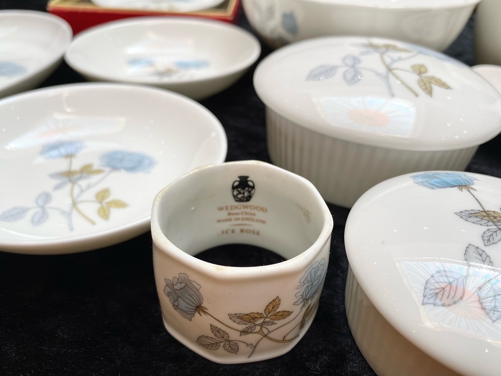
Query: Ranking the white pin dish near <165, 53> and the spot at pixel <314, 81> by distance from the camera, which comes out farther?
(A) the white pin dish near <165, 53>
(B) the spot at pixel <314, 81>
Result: (A)
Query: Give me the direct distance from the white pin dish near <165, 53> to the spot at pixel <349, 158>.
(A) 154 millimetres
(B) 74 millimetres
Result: (A)
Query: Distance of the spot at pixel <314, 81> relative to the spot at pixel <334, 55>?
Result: 18 millimetres
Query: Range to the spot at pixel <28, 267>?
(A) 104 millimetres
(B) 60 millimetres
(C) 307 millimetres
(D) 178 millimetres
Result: (D)
